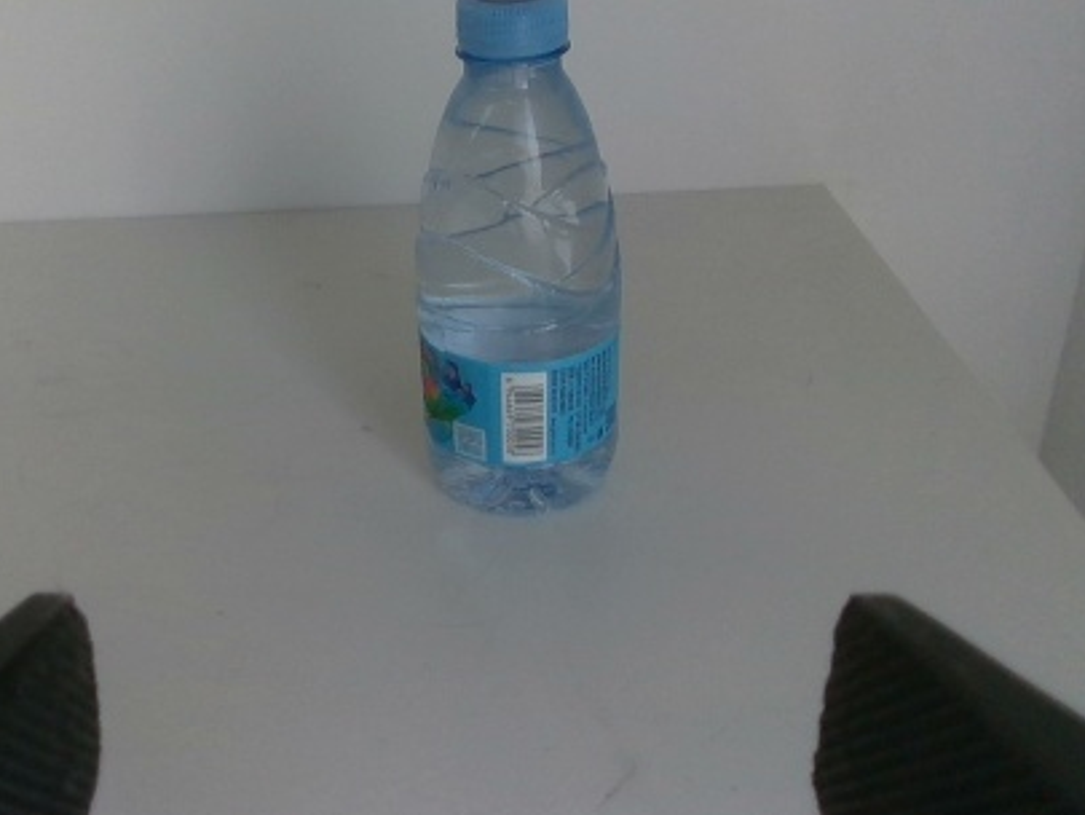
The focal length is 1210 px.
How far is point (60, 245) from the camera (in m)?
0.63
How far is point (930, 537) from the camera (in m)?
0.38
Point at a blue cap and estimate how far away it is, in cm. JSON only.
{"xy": [510, 14], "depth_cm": 32.4}
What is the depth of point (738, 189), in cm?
63.9
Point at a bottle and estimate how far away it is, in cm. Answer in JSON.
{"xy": [515, 215], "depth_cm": 35.3}
